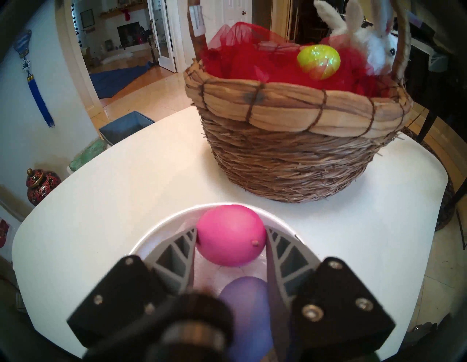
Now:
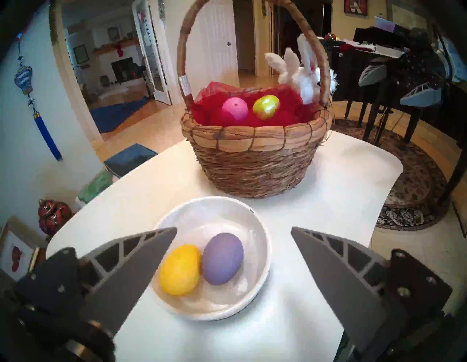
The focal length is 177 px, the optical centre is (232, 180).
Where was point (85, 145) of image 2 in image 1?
[79, 111]
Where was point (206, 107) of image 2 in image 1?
[227, 55]
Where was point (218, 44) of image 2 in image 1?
[232, 11]
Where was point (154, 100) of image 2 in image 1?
[159, 66]
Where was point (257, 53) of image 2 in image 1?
[273, 26]
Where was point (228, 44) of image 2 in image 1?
[243, 12]
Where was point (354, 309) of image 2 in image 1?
on the gripper
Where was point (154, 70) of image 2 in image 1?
[161, 36]
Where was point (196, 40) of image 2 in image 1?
[209, 5]
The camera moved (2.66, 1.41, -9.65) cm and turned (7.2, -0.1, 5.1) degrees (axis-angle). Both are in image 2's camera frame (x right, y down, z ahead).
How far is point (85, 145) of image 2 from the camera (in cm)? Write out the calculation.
Match in image 1: (79, 111)
Lens distortion: too large to triangulate
Depth by eye ~ 108.8 cm
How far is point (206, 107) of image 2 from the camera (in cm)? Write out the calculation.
Match in image 1: (227, 55)
Lens distortion: too large to triangulate
Depth by eye ~ 30.2 cm
